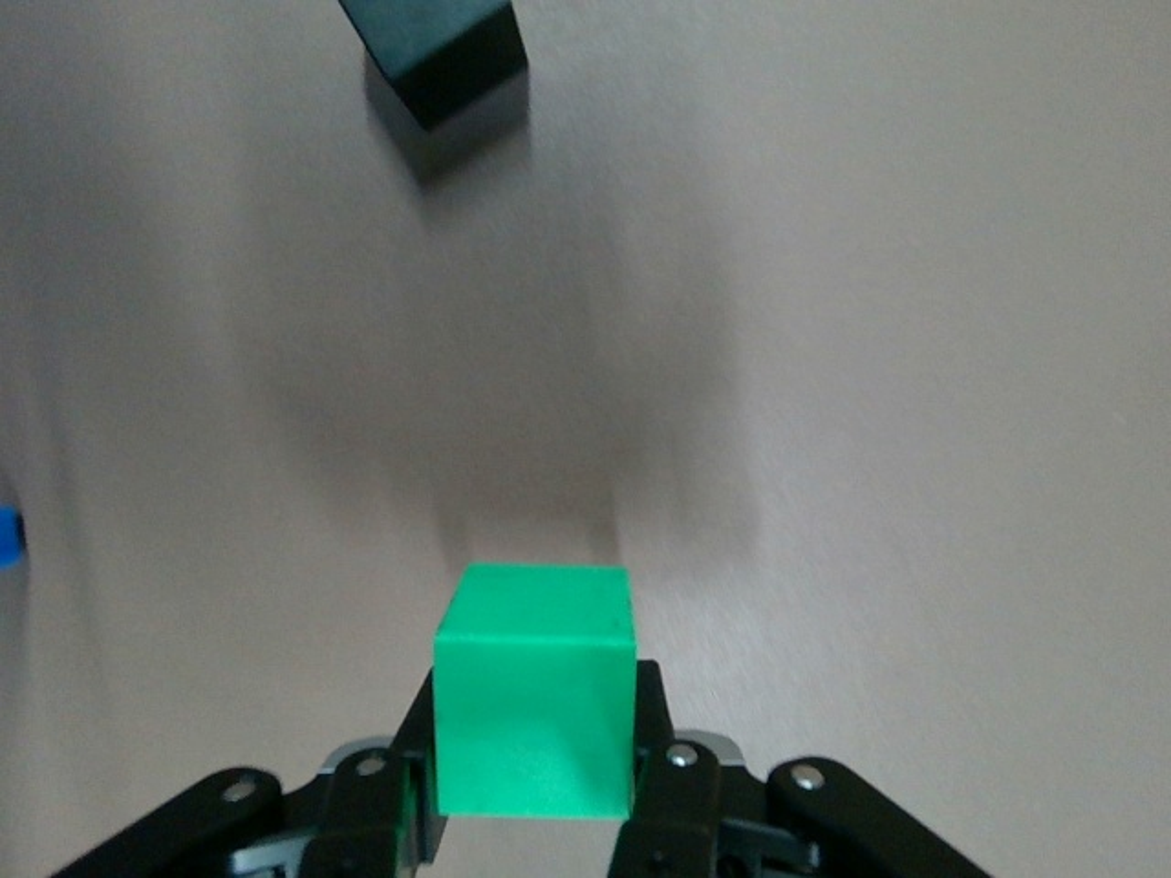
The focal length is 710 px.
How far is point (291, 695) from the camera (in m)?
0.212
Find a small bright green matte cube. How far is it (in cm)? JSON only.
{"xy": [535, 641], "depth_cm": 11.6}
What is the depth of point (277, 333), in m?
0.203
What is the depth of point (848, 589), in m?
0.201
